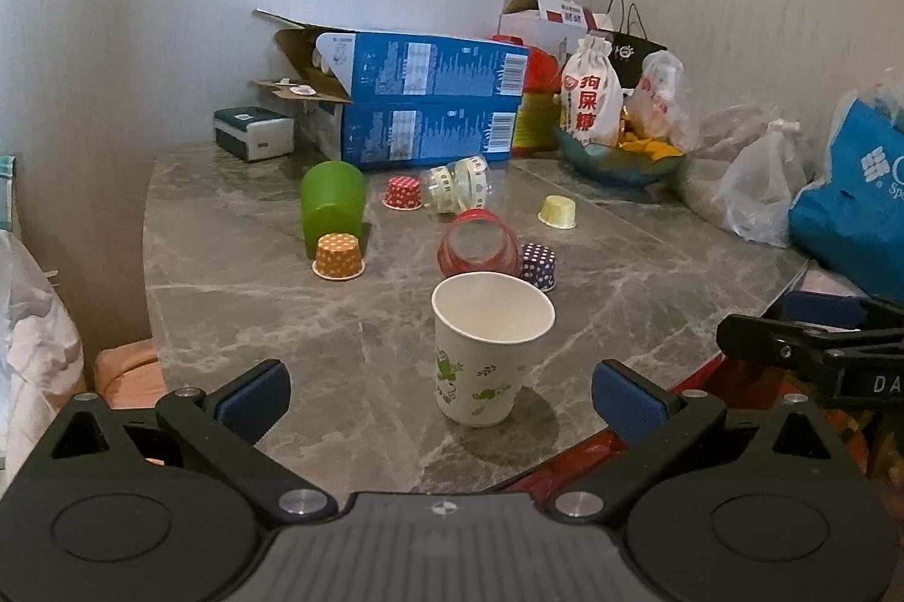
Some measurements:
Q1. I need the width of the white paper cup seen at [493, 320]. In cm, please.
A1. 5.7 centimetres

Q2. Compare the depth of the white paper cup seen at [493, 320] and the green cup seen at [333, 189]. Which is farther?
A2. The green cup

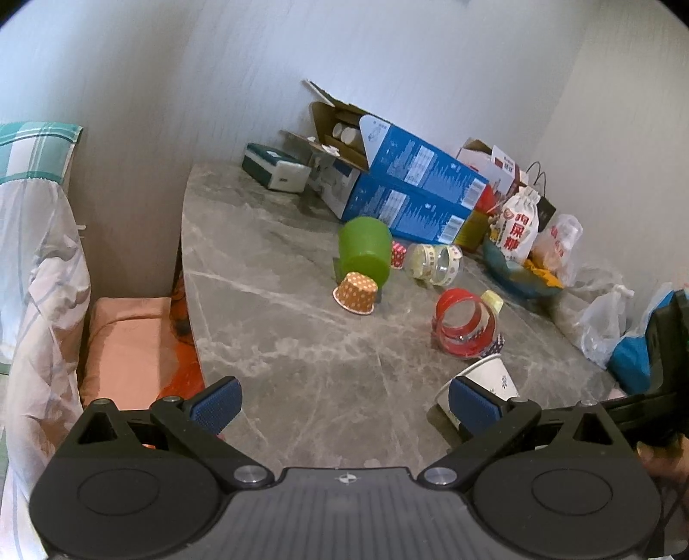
Q3. I need the width of the green plastic cup seen at [364, 238]. In cm, please.
A3. 6.1 centimetres

Q4. Compare the depth of the green plastic cup seen at [364, 238] and the white paper cup seen at [489, 372]. Which is farther?
A4. The green plastic cup

